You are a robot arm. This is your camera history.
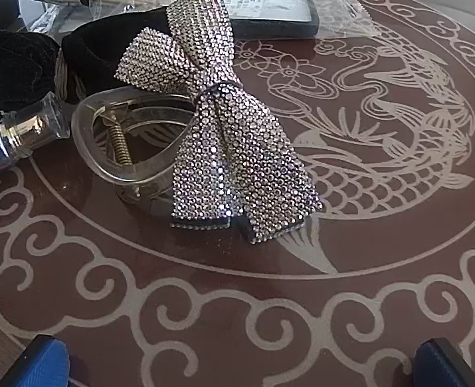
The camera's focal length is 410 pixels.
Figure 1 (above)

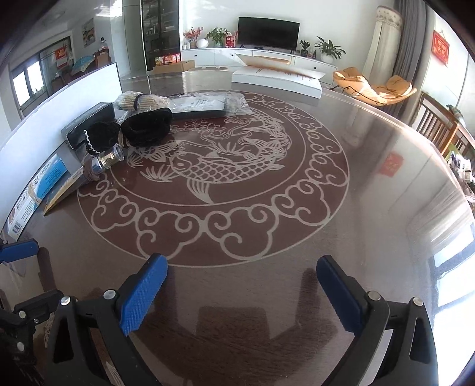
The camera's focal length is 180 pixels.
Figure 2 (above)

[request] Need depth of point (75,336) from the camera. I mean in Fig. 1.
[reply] about 117 millimeters
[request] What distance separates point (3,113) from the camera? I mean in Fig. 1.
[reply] about 144 millimeters
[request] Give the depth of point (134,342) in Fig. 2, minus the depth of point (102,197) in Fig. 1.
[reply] -73 millimeters
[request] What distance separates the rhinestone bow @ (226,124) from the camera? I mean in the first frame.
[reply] about 102 millimeters
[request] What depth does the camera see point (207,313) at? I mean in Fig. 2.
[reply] about 98 millimeters
